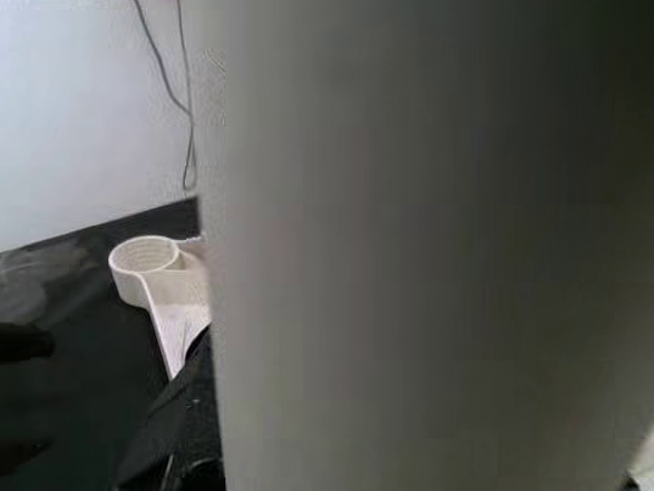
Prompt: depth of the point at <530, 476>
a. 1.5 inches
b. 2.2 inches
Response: b

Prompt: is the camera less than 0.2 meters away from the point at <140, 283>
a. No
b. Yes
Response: a

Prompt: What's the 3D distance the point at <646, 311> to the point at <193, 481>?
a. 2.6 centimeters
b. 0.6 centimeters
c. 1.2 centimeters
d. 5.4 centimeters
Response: d

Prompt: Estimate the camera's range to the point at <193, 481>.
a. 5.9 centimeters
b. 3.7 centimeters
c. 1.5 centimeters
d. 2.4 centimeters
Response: a

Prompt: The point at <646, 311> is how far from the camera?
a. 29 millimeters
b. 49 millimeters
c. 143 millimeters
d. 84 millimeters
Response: b

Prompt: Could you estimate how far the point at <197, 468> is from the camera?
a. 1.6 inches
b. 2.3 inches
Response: b

